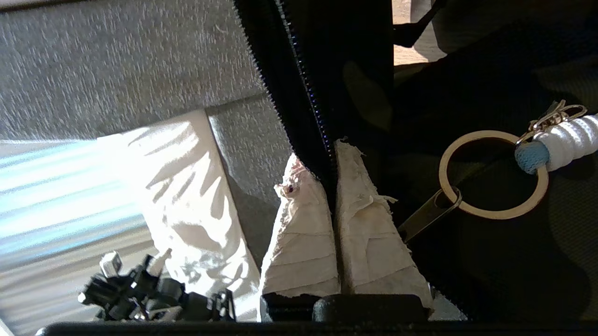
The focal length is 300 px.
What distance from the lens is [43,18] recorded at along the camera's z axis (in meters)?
0.583

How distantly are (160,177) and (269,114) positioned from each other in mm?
328

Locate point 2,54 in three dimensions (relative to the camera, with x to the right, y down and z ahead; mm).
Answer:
(-589, -227, 588)

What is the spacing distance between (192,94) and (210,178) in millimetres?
224

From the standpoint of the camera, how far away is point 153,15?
0.621 m

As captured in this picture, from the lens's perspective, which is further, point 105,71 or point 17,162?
point 17,162

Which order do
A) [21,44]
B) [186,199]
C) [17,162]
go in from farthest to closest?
[17,162] > [186,199] > [21,44]

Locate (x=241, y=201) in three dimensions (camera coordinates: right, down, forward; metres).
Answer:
(-0.168, 0.090, 0.845)

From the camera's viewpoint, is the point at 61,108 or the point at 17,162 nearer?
the point at 61,108

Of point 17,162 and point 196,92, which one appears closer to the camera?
point 196,92

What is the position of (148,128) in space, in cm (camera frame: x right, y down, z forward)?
(-37.5, -10.2, 73.4)

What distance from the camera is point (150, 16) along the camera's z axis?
2.035ft

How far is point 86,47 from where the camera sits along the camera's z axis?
0.614m

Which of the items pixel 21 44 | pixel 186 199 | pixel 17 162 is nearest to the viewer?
pixel 21 44

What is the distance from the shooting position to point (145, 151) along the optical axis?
0.751 meters

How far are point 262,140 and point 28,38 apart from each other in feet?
1.698

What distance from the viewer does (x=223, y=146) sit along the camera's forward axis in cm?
78.1

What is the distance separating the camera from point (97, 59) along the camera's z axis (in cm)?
62.6

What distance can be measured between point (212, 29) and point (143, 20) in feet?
0.459

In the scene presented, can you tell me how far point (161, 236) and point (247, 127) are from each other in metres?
0.392

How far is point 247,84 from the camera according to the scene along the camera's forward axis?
71.1cm

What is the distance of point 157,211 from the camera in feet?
2.657

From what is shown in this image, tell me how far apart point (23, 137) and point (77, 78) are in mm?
175
